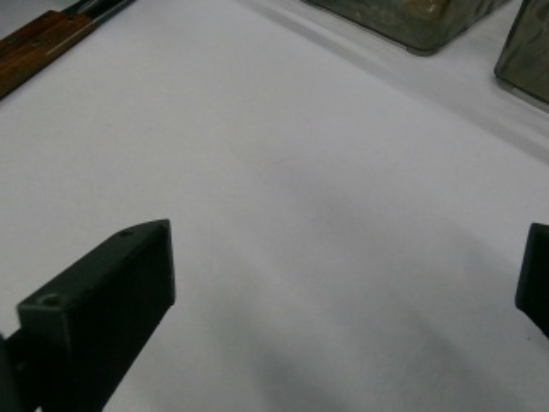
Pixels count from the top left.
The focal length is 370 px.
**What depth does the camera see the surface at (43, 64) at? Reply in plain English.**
Its depth is about 23 cm.

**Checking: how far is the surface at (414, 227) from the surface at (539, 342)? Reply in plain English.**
Looks like 5 cm.

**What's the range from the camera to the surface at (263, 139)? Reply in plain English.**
I'd say 17 cm.

